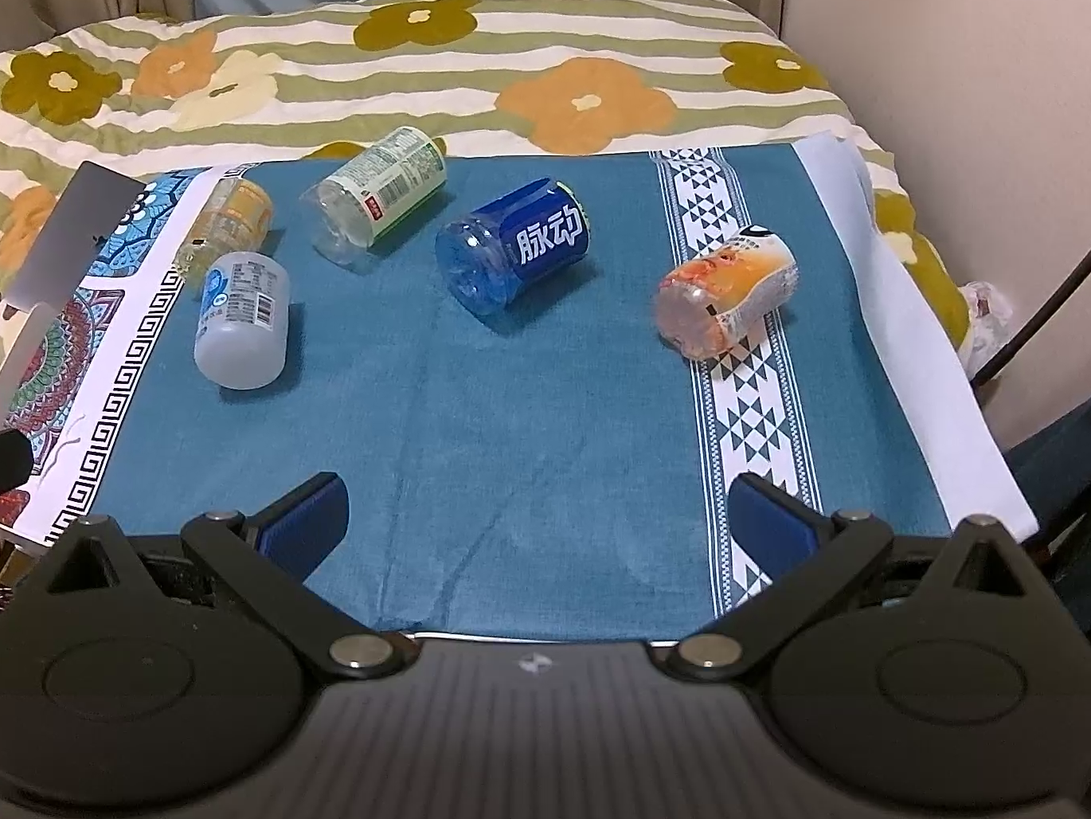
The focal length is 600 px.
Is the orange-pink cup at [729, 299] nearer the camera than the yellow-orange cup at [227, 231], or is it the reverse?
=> The orange-pink cup is the nearer one.
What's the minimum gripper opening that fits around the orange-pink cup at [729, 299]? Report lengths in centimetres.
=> 5.4 cm, roughly.
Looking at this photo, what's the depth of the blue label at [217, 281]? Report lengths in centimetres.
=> I'd say 34.5 cm.
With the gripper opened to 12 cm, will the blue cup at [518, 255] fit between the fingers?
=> Yes
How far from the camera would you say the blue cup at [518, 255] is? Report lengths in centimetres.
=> Roughly 36.1 cm from the viewpoint.
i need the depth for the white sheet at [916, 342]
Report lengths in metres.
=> The depth is 0.305 m.
